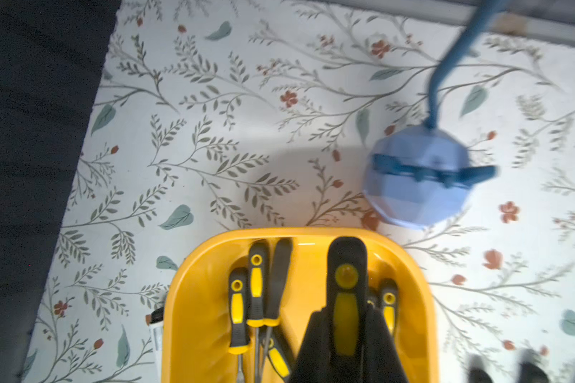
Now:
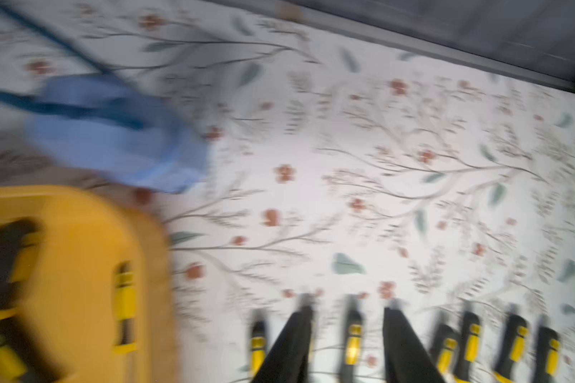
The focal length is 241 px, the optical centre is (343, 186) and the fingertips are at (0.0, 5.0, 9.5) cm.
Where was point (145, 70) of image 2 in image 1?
[373, 99]
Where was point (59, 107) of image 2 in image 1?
[420, 169]
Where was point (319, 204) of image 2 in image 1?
[547, 250]
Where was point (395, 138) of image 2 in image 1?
out of view
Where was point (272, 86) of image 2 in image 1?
[498, 112]
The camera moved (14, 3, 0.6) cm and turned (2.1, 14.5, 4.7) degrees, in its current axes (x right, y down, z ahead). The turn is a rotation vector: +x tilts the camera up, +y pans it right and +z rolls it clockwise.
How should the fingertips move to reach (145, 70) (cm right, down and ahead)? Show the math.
Match in image 1: (373, 99)
Lens distortion: small
With the camera's turn undone = (373, 99) rotated by (-2.1, -14.5, -4.7) degrees = (305, 109)
Shift in x = 305 − 145 = 160 px
Pixels from centre = 305 − 343 = -38 px
Depth = (focal length × move right − pixels from centre × move ahead) / shift = (241 × 14 − (-38) × 0.6) / 160 = (3374 − (-22.8)) / 160 = 3396.8 / 160 = 21.2 cm
Right of the camera ≈ -17.5 cm
Down from the camera ≈ -9.6 cm
Offset = (right, down, depth) − fingertips = (-17.5, -9.6, 21.2) − (0.0, 5.0, 9.5) = (-17.5, -14.6, 11.7) cm
Is that point where the fingertips would close? no
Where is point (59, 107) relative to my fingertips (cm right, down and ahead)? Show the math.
Match in image 1: (420, 169)
Lens distortion: small
With the camera's turn undone = (420, 169) rotated by (-2.1, -14.5, -4.7) degrees = (355, 175)
Shift in x = 355 − 59 = 296 px
Pixels from centre = 355 − 343 = 12 px
Depth = (focal length × move right − pixels from centre × move ahead) / shift = (241 × 14 − 12 × 0.6) / 296 = (3374 − 7.2) / 296 = 3366.8 / 296 = 11.4 cm
Right of the camera ≈ -13.5 cm
Down from the camera ≈ -3.5 cm
Offset = (right, down, depth) − fingertips = (-13.5, -3.5, 11.4) − (0.0, 5.0, 9.5) = (-13.5, -8.5, 1.9) cm
Is that point where the fingertips would close? no
